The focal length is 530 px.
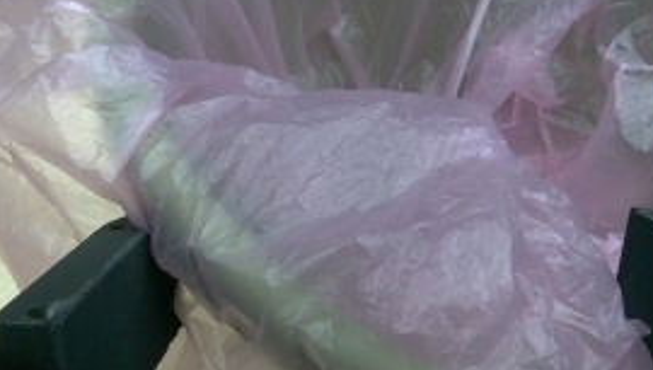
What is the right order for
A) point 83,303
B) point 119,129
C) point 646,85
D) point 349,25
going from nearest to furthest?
point 83,303 → point 119,129 → point 646,85 → point 349,25

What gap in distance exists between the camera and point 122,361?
75mm

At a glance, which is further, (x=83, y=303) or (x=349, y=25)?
(x=349, y=25)

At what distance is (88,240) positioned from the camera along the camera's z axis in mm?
80

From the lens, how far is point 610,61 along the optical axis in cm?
19.3

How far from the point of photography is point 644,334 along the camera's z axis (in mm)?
85

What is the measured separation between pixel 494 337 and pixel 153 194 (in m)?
0.06

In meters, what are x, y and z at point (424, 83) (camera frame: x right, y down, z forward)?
(0.041, -0.042, 0.219)

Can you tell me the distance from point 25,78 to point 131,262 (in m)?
0.04

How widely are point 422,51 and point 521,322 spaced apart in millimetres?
161

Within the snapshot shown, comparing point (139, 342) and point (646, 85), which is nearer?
point (139, 342)

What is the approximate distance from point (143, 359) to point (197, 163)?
3.1 cm

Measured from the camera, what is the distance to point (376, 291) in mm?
75

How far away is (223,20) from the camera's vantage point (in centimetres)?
17.0

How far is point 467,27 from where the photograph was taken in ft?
0.69

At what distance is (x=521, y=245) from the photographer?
8.4 cm

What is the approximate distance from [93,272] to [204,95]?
39 mm

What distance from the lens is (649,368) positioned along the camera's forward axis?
0.265 feet

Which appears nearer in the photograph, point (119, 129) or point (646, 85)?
point (119, 129)

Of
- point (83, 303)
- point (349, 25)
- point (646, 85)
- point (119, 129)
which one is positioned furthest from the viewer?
point (349, 25)

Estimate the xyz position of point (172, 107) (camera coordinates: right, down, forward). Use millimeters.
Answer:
(-26, -13, 90)

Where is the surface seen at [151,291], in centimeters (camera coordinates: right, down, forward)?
(-2.8, 1.7, 8.4)
